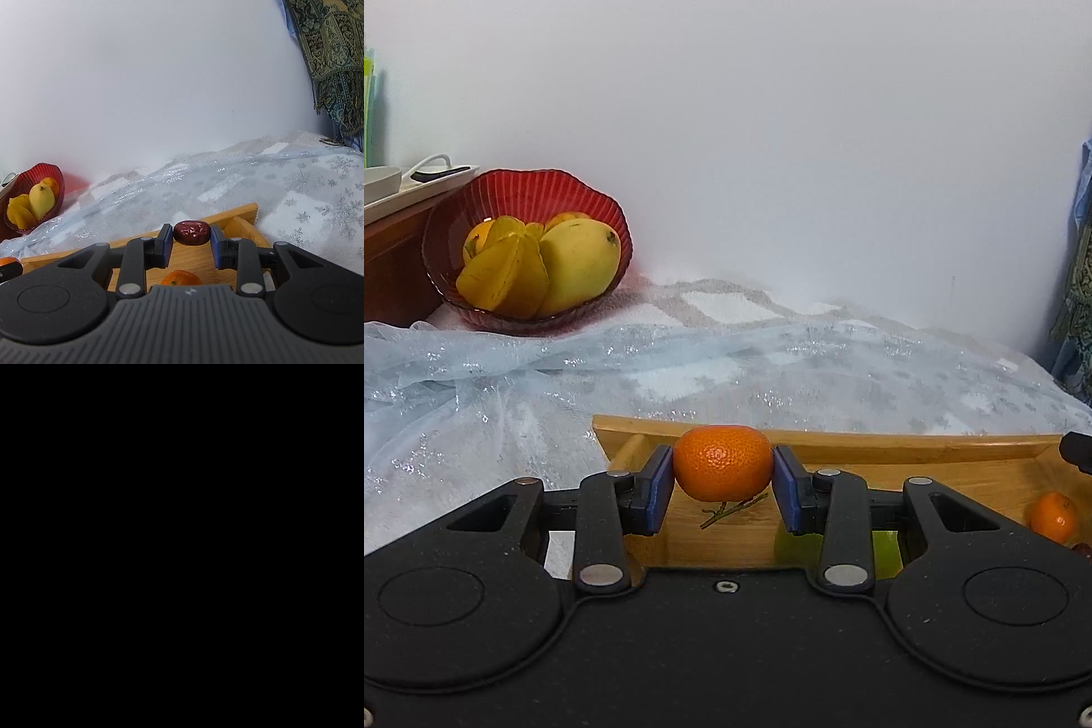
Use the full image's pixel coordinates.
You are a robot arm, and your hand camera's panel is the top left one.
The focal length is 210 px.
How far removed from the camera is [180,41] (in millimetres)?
411

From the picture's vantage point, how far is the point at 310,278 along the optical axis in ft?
0.180

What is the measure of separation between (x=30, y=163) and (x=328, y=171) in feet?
2.641

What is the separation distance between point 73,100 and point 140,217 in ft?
1.270

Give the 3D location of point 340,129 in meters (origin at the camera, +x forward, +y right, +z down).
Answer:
(0.331, 0.327, -0.108)

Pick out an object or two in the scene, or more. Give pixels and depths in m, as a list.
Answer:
- silver-snowflake cloth (334, 207): 0.204 m
- dark red date (191, 233): 0.126 m

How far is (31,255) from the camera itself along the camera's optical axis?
0.314m

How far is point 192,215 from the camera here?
28.8 centimetres

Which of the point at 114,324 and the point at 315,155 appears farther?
the point at 315,155

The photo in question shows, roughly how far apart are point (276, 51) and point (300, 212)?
1.390ft

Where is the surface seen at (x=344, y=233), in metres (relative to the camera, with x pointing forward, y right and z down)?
(0.168, 0.173, 0.057)

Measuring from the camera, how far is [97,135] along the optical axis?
1.735 feet

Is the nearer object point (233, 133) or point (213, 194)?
point (213, 194)

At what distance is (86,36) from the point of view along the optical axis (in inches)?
15.47

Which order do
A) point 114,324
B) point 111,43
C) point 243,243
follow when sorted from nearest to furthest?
point 114,324
point 243,243
point 111,43

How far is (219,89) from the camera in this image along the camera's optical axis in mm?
470

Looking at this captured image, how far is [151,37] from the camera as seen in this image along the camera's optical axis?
0.405 m

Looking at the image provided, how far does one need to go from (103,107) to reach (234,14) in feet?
1.332
